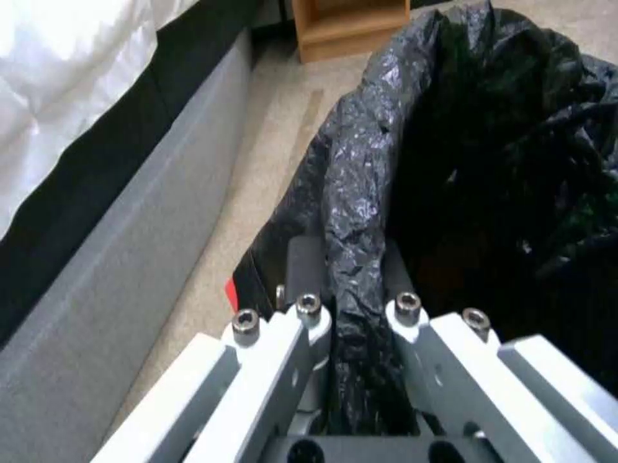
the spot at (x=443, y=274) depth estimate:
0.213 m
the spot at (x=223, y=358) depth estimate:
0.081 m
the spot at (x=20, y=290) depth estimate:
0.342 m
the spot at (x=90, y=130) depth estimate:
0.422 m
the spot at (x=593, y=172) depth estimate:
0.165 m
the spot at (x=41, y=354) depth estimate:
0.349 m
